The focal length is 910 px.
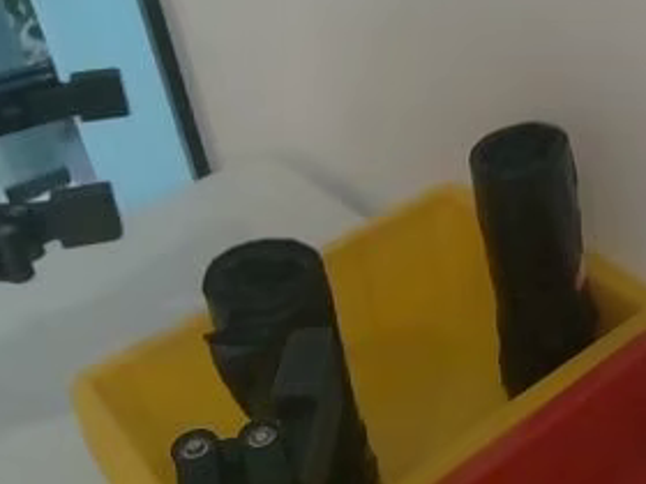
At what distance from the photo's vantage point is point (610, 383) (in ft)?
1.296

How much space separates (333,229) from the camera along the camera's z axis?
66.3 centimetres

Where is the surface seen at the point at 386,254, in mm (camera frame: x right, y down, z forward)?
(39, 7, 544)

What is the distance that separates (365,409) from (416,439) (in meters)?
0.040

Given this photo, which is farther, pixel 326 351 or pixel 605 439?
pixel 605 439

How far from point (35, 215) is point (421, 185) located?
1.146 ft

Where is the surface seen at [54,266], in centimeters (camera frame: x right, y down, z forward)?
(-18.5, 1.6, 68.7)

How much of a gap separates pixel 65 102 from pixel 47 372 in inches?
11.56

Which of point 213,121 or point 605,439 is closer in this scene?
point 605,439

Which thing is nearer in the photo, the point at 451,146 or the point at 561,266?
the point at 561,266

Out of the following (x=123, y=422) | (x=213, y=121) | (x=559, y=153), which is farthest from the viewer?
(x=213, y=121)

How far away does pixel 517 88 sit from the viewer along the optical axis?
46.7cm

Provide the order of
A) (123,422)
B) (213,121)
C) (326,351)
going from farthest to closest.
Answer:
(213,121)
(123,422)
(326,351)

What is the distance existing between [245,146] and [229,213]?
7.67 inches

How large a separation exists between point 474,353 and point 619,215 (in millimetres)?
134

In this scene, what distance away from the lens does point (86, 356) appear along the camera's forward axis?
600mm

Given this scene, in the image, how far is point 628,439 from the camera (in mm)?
416

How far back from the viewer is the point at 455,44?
500 millimetres

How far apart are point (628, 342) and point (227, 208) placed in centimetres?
37.3

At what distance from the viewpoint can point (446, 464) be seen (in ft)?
1.234

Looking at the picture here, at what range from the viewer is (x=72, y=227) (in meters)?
0.298

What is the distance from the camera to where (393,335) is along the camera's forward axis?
0.557 m

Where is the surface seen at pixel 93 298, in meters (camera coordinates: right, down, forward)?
(-0.150, 0.037, 0.651)
